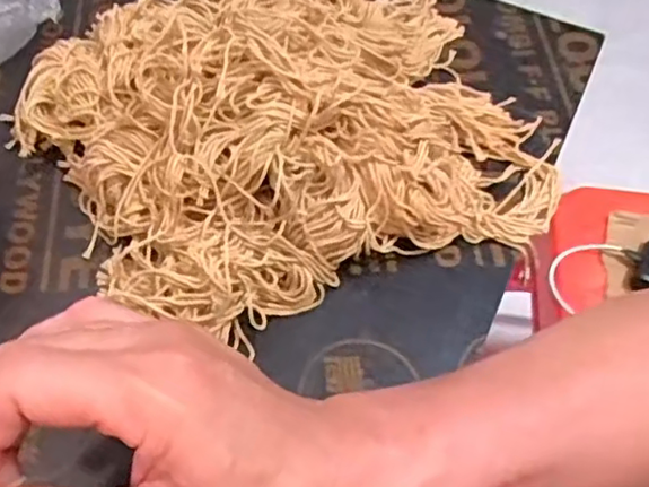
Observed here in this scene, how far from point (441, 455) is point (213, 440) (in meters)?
0.100

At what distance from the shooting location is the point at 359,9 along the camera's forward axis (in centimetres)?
45.5

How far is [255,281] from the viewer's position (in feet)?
1.207

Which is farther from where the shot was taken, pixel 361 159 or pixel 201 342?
pixel 361 159

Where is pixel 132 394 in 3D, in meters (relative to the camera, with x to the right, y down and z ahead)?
(-0.059, 0.047, 0.215)

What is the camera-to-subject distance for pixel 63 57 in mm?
442

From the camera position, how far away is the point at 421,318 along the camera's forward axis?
395 mm

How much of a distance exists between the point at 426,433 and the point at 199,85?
0.702 ft

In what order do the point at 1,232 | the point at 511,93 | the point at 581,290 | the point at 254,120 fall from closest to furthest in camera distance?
1. the point at 254,120
2. the point at 1,232
3. the point at 511,93
4. the point at 581,290

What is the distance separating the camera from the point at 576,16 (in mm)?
2266

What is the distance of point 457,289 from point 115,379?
0.229m

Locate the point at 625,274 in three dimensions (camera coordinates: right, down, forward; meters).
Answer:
(0.329, 0.033, 0.790)

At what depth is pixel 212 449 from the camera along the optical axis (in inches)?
8.71

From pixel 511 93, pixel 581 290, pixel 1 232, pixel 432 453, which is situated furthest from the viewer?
pixel 581 290

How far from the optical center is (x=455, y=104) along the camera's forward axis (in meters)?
0.440

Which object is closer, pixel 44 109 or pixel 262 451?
pixel 262 451

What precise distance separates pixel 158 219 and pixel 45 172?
0.100 metres

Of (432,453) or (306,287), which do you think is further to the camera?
(306,287)

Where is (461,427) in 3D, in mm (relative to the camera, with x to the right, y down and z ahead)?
(55, 74, 290)

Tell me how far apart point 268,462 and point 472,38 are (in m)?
0.361

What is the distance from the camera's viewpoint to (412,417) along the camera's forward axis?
0.288m

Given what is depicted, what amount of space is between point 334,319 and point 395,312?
35mm

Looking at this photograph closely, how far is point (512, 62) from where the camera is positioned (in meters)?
0.492
